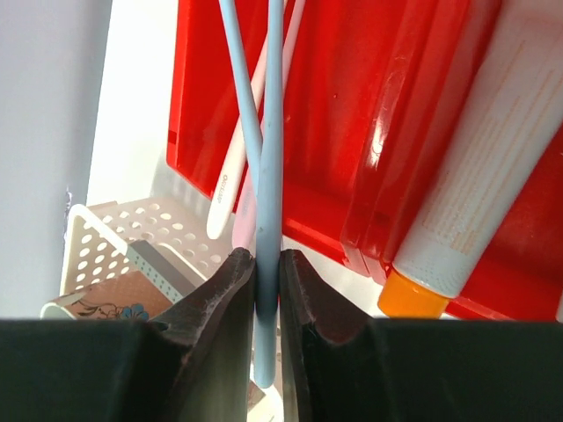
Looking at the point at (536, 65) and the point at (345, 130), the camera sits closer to the point at (536, 65).
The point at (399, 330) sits 3.4 centimeters from the camera.
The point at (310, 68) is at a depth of 23.4 centimeters.
